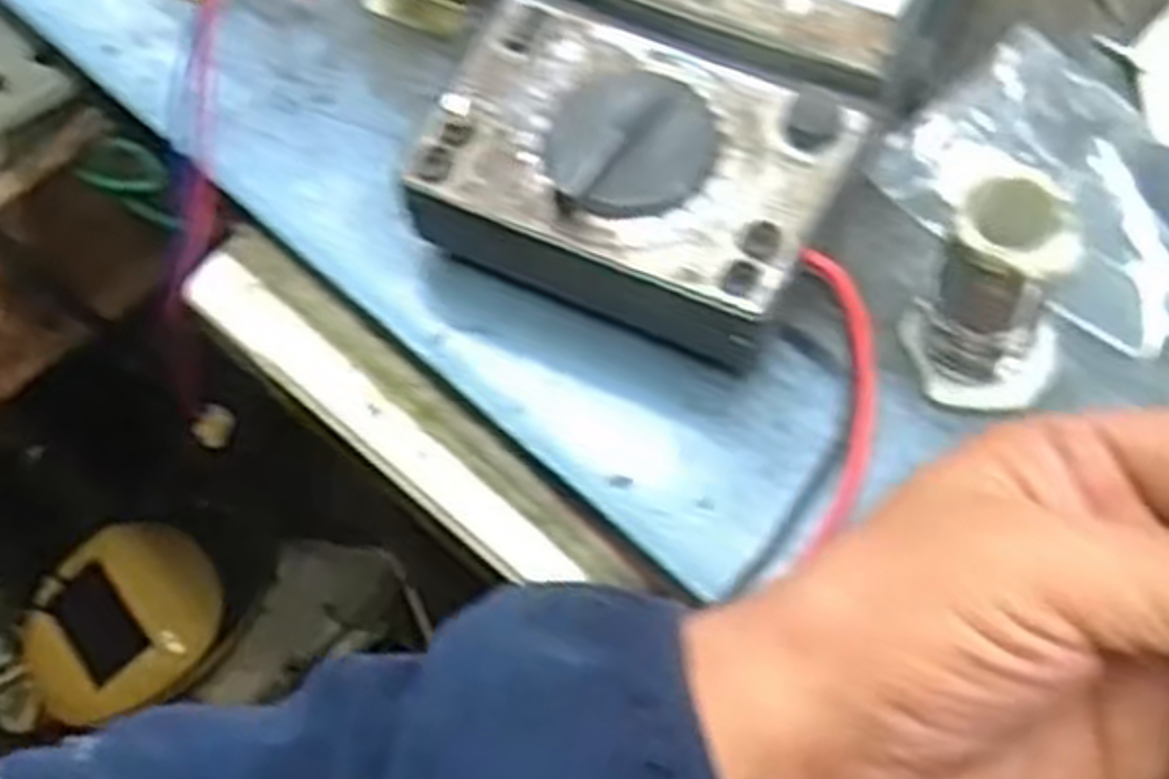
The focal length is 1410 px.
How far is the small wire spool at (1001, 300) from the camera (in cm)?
35.9
